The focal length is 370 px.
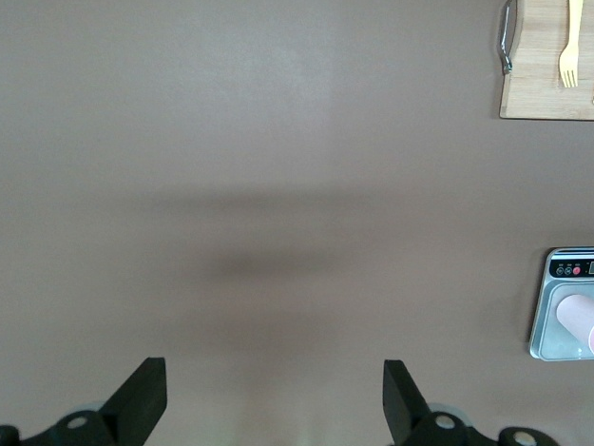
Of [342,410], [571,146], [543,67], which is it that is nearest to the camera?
[543,67]

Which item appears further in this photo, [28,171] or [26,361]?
[26,361]

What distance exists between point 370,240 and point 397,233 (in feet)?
0.145

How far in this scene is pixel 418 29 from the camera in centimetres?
49.7

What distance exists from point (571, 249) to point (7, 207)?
85.2 centimetres

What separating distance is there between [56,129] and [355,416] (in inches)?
25.83

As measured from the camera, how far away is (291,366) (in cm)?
61.5

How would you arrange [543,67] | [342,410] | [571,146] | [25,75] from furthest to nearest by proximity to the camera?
[342,410] > [571,146] > [543,67] > [25,75]

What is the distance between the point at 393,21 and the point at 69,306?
624mm

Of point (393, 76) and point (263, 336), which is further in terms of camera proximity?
point (263, 336)

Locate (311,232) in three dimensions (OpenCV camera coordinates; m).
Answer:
(0.022, 0.015, 0.557)

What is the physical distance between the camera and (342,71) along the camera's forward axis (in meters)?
0.503

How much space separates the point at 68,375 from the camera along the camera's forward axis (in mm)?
587

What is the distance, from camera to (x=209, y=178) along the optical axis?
52.6 centimetres

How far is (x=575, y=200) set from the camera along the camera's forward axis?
22.74 inches

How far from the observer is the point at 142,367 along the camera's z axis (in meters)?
0.136

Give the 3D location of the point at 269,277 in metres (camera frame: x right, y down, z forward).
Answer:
(-0.042, 0.084, 0.570)

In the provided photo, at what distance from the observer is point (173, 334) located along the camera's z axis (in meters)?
0.583

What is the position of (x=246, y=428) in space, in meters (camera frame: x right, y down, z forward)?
(-0.089, 0.362, 0.641)

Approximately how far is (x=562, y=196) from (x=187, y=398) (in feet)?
2.276

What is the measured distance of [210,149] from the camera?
1.692ft

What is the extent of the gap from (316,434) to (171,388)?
0.271m

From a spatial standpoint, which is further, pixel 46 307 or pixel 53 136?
pixel 46 307
